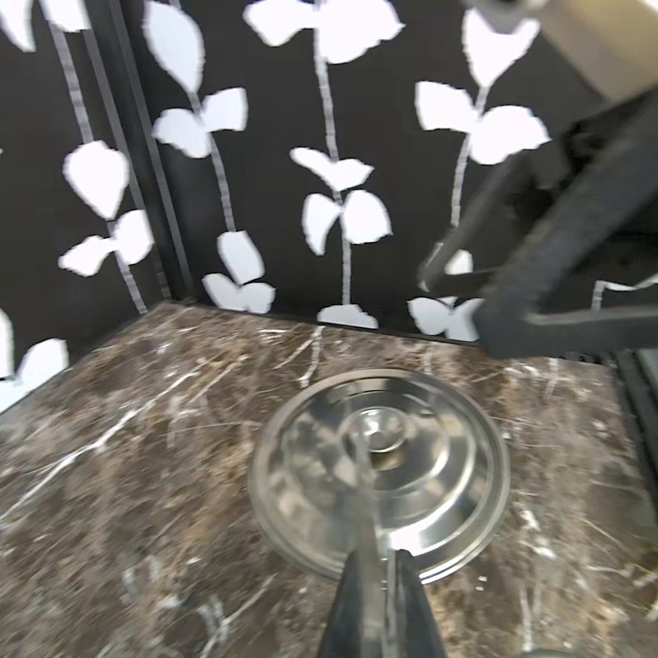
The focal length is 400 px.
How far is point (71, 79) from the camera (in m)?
0.530
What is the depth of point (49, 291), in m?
0.532
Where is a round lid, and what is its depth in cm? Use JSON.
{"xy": [436, 449], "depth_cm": 39.9}
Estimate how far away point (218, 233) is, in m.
0.691
